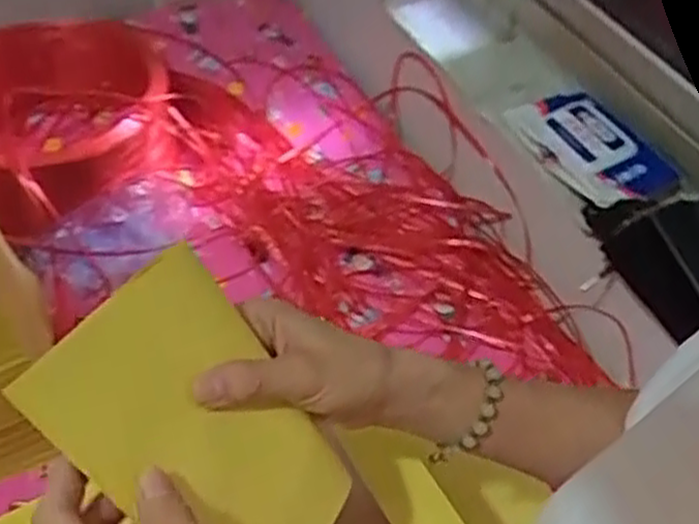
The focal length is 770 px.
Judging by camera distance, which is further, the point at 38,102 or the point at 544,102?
the point at 38,102

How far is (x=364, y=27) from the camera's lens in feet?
3.567

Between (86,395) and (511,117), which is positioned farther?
(511,117)

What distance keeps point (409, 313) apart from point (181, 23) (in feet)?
1.816

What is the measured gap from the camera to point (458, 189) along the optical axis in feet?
2.850

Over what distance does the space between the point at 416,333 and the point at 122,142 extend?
35.9cm

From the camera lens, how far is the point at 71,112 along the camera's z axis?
36.62 inches

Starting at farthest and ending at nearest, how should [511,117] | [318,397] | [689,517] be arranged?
[511,117], [318,397], [689,517]

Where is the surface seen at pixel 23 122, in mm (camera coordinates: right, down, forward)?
(-434, -186, 1022)

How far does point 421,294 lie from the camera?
0.813 metres

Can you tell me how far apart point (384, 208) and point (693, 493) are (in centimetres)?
65.8

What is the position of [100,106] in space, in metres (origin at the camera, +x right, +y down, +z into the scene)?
(-0.304, -0.190, 0.940)

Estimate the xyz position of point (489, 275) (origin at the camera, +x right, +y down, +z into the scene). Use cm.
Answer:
(14.9, 1.4, 81.6)

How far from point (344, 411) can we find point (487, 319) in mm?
423

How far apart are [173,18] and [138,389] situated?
2.582 feet

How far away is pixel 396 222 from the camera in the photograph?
34.01 inches

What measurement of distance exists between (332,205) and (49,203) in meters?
0.302

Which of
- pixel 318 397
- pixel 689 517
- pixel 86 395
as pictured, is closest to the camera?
pixel 689 517

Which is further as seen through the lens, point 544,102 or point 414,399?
point 544,102

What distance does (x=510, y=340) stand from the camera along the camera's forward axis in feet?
2.547

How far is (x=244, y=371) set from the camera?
0.376m

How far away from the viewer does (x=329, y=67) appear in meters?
1.019

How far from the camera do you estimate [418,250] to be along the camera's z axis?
33.52 inches
